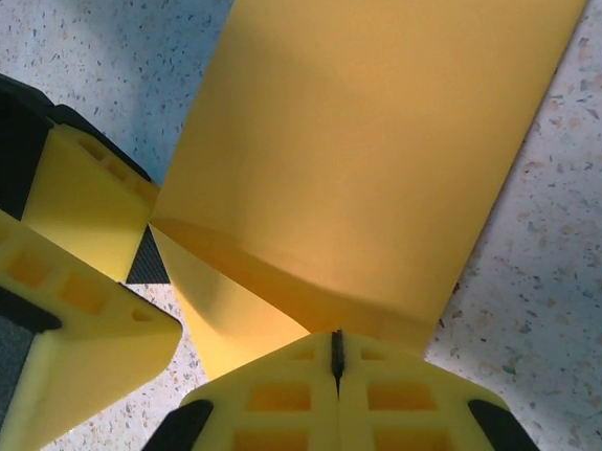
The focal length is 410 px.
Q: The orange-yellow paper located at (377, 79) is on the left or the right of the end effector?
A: Right
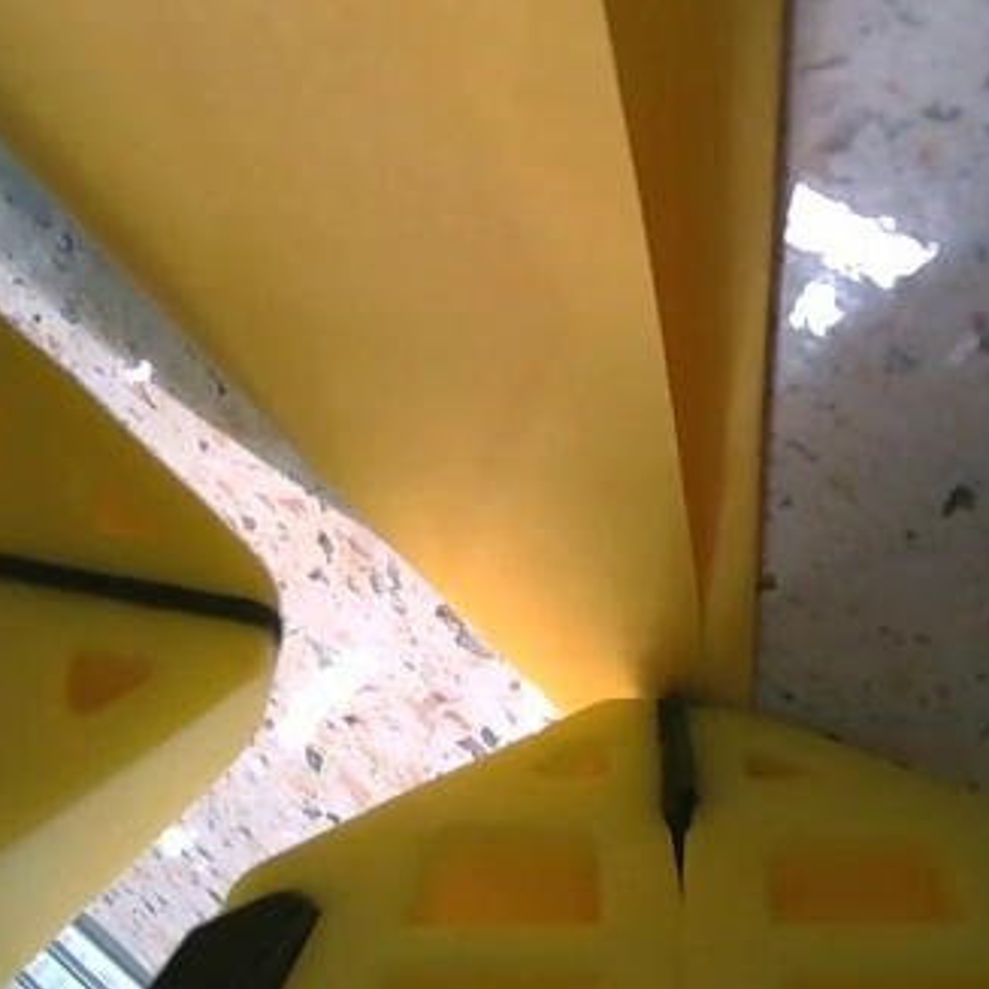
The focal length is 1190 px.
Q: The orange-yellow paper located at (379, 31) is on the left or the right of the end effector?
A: Left
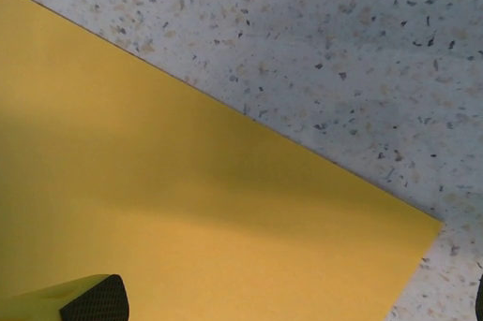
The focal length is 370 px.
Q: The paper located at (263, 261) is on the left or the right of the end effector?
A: Left
